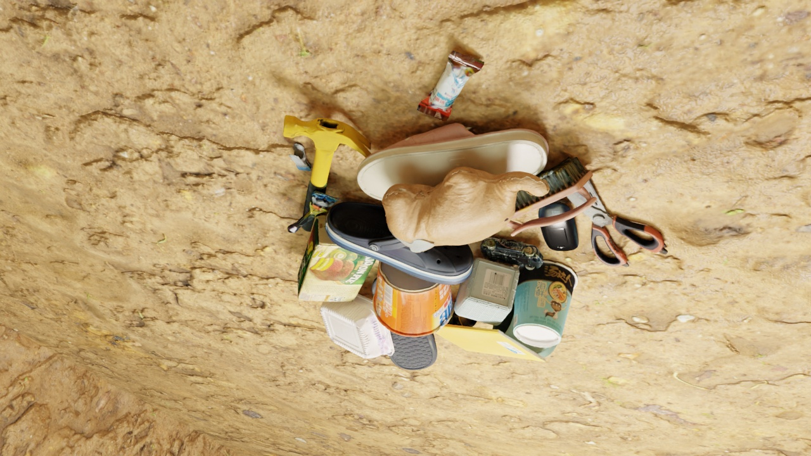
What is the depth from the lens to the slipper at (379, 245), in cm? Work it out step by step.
Opposite edges: (326, 214), (471, 271)
True span parallel to the image plane ≈ 25.1 cm
Span in the image = √((471 − 326)² + (271 − 214)²) = 156 px
Focal length ≈ 580 px
Distance = focal length × true span / span in the image = 580 × 25.1 / 156 = 93.3 cm
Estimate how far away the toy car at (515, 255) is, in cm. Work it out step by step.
Opposite edges: (480, 245), (543, 260)
True span parallel to the image plane ≈ 10.7 cm
Span in the image = √((543 − 480)² + (260 − 245)²) = 65 px
Distance = focal length × true span / span in the image = 580 × 10.7 / 65 = 95.5 cm
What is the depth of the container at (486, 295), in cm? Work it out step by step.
Opposite edges: (492, 261), (478, 322)
True span parallel to the image plane ≈ 10.7 cm
Span in the image = √((492 − 478)² + (322 − 261)²) = 63 px
Distance = focal length × true span / span in the image = 580 × 10.7 / 63 = 98.5 cm
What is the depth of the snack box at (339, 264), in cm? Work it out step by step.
Opposite edges: (324, 215), (324, 301)
True span parallel to the image plane ≈ 16.0 cm
Span in the image = 301 − 215 = 86 px
Distance = focal length × true span / span in the image = 580 × 16.0 / 86 = 107.9 cm
